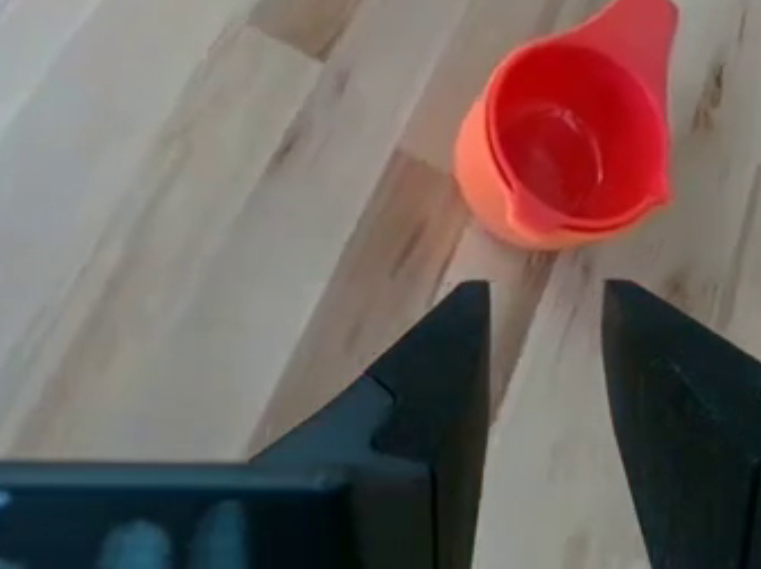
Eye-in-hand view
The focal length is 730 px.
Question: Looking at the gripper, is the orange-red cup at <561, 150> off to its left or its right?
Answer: Right.

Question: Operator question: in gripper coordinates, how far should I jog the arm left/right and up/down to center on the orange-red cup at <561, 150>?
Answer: Right 2.3 cm; down 4.4 cm.

